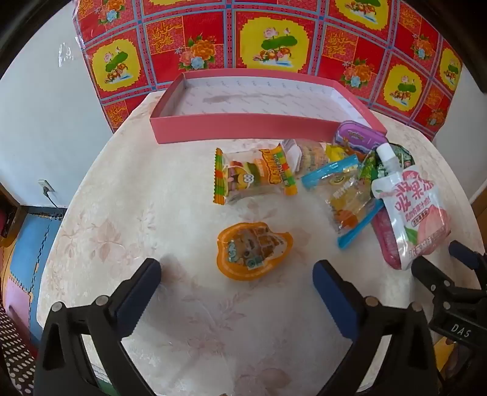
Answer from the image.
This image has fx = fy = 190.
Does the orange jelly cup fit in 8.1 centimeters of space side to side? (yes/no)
yes
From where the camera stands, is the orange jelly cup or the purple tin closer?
the orange jelly cup
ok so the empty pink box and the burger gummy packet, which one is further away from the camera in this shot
the empty pink box
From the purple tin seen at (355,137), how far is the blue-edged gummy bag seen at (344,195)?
about 6.7 centimeters
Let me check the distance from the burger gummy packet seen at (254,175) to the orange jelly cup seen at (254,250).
about 5.4 centimeters
